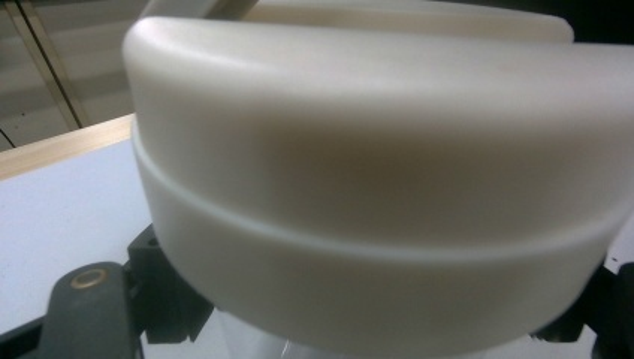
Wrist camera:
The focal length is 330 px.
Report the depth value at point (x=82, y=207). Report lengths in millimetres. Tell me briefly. The z-distance from the camera to point (x=82, y=207) is 193 mm.
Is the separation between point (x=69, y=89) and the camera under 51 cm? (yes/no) no
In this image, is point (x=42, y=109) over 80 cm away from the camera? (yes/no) yes
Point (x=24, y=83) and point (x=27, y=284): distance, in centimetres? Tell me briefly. The distance of point (x=24, y=83) from point (x=27, y=284) is about 123.3 cm.
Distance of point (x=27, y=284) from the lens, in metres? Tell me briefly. Relative to the camera, point (x=27, y=284) sits at a depth of 0.150 m.
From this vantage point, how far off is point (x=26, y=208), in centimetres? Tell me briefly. Point (x=26, y=208) is at a depth of 19.2 cm.
